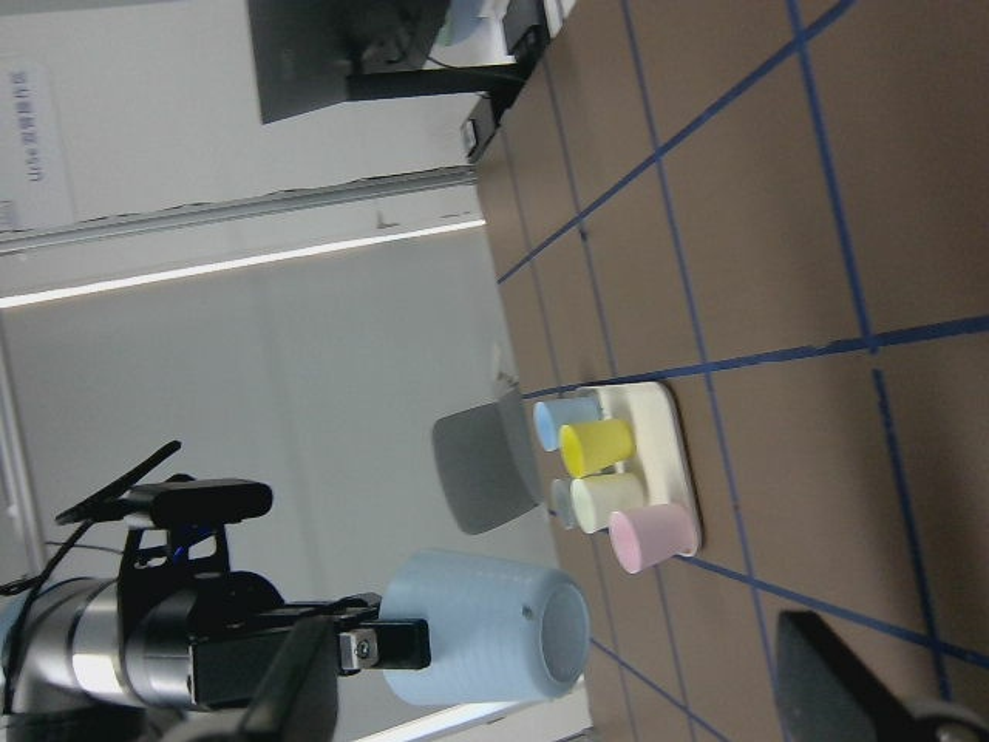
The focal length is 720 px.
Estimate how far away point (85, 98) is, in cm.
241.6
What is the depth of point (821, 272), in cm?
58.1
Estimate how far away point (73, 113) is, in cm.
240.5
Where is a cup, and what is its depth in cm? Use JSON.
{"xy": [651, 534], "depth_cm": 84.9}
